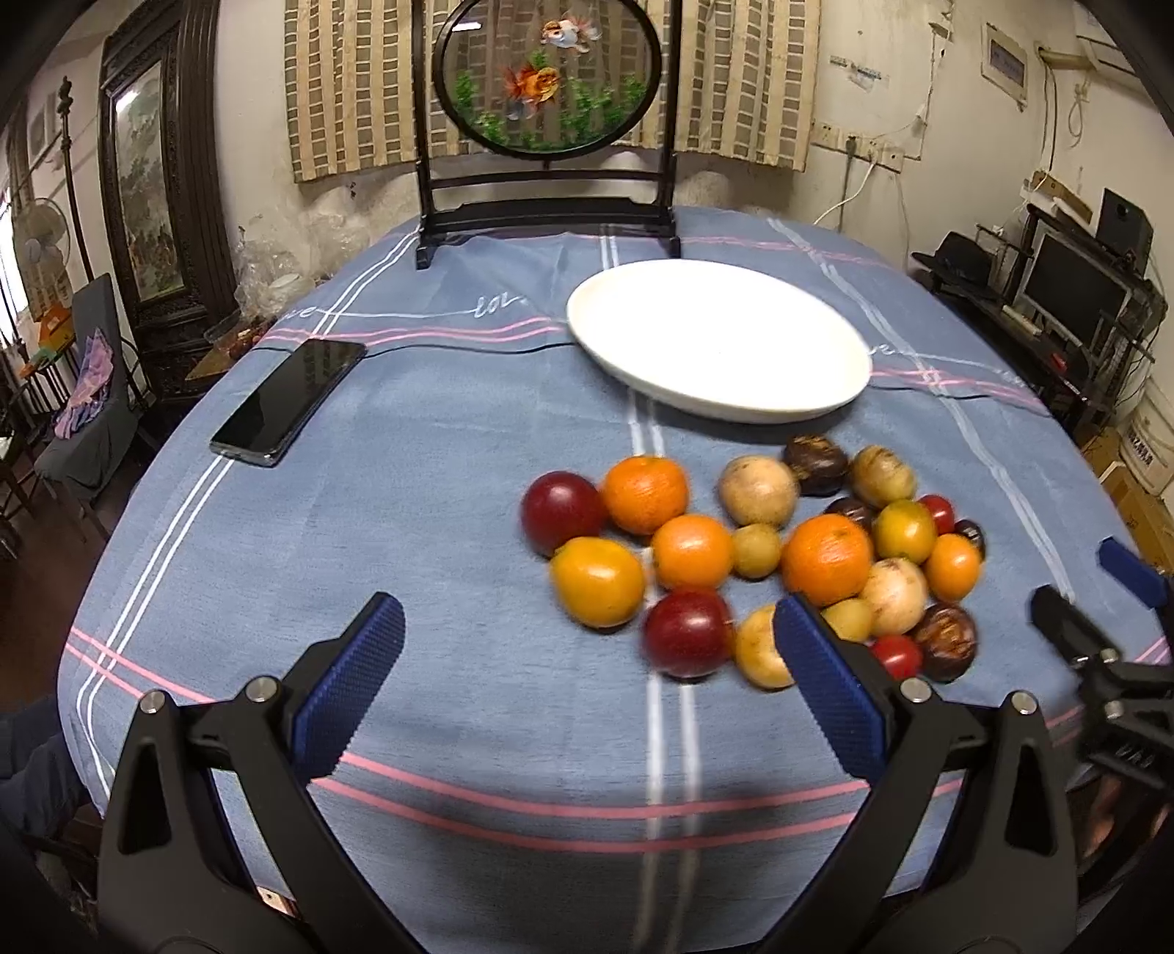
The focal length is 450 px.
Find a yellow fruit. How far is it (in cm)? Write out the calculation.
Position in the image: (596, 577)
Opposite edges: (582, 537), (617, 625)
Apparent size = √((617 − 582)² + (625 − 537)²) = 95 px
Real size ≈ 4.0 cm
Distance from the camera = focal length × real size / apparent size = 450 × 4.0 / 95 = 18.9 cm
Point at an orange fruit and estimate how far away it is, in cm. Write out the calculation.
Position in the image: (646, 492)
Opposite edges: (610, 514), (681, 468)
Apparent size = √((681 − 610)² + (514 − 468)²) = 85 px
Real size ≈ 4.2 cm
Distance from the camera = focal length × real size / apparent size = 450 × 4.2 / 85 = 22.2 cm
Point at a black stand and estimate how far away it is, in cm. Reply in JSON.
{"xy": [654, 220], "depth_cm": 58.0}
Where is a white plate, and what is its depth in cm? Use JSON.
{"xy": [727, 343], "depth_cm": 36.9}
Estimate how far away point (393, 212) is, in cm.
111.1
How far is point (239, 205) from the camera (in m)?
1.004
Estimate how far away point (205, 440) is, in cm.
26.4
